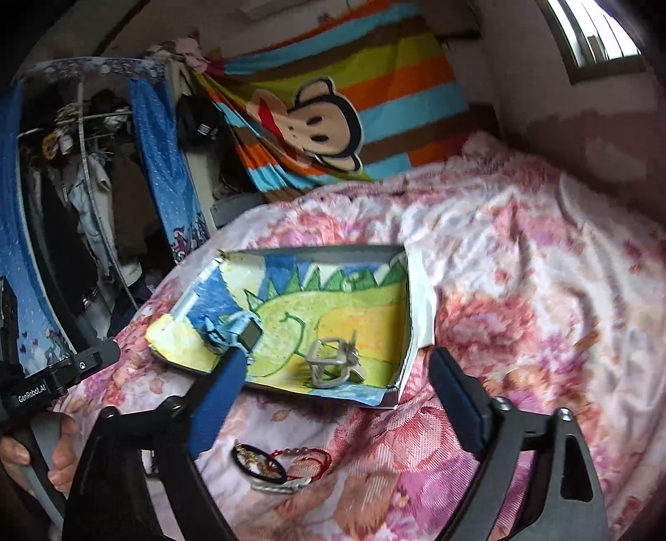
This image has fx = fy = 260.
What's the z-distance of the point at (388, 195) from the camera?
103.8 centimeters.
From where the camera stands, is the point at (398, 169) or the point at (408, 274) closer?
The point at (408, 274).
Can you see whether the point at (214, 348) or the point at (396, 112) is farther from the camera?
The point at (396, 112).
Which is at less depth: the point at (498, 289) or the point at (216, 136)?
The point at (498, 289).
